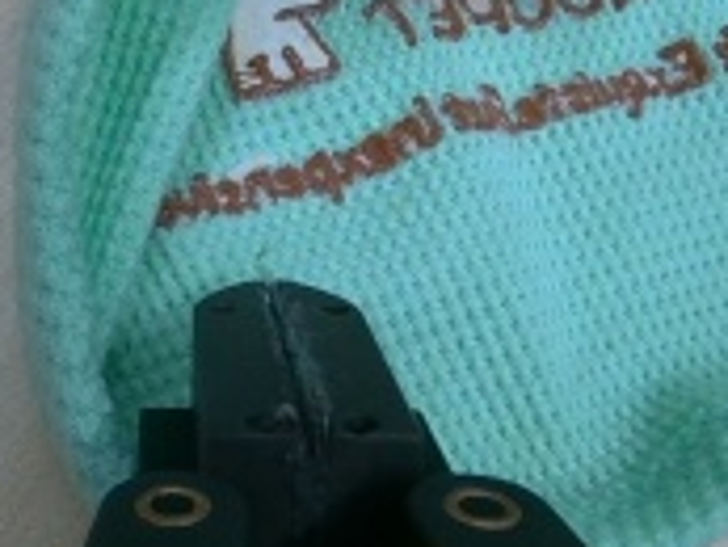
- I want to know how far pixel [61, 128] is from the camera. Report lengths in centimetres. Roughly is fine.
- Roughly 9 centimetres.
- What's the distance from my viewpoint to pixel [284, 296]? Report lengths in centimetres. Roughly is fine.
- Roughly 10 centimetres.
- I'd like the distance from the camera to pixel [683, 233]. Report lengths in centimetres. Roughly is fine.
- Roughly 12 centimetres.
